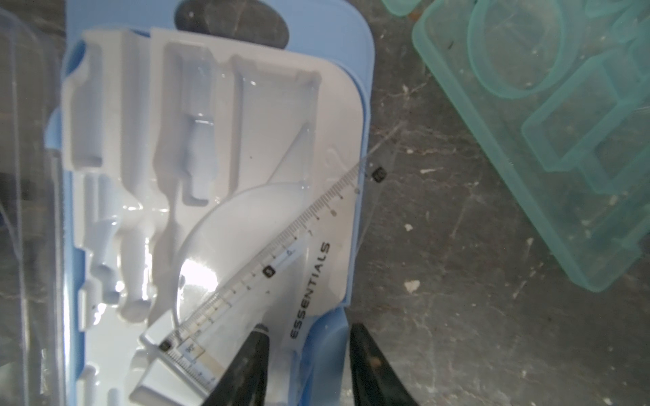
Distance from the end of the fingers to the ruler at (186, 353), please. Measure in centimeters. around 5 cm
